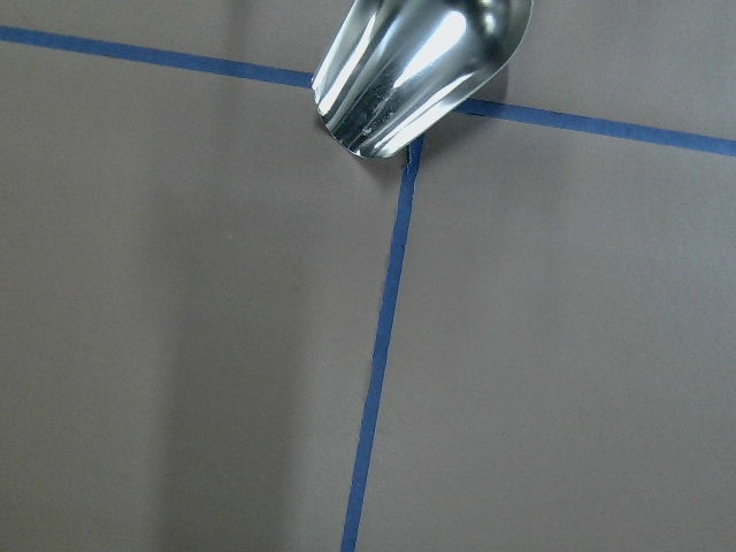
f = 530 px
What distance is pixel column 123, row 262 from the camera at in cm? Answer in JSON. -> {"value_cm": 35.9}
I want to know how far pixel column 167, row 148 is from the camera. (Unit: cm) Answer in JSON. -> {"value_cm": 35.5}
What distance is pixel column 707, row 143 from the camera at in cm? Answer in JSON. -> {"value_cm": 34.8}
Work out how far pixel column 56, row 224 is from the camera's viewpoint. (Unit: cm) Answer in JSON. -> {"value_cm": 35.9}
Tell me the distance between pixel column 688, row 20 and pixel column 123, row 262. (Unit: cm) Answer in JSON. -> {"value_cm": 40.6}
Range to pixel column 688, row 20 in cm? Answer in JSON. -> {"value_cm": 34.5}
